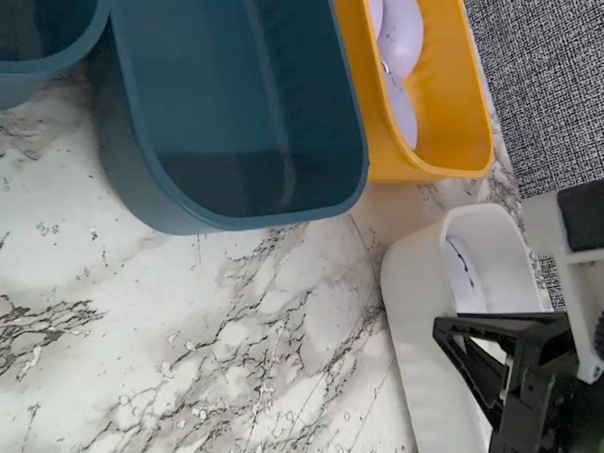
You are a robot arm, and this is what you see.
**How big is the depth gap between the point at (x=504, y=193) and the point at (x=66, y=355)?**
Approximately 14.5 inches

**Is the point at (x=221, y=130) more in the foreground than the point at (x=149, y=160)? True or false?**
False

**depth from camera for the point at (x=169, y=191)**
Approximately 8.3 inches

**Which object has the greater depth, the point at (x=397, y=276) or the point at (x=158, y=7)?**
The point at (x=397, y=276)

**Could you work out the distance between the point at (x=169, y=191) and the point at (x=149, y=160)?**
Approximately 0.6 inches

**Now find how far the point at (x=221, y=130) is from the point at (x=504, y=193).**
Approximately 15.8 inches

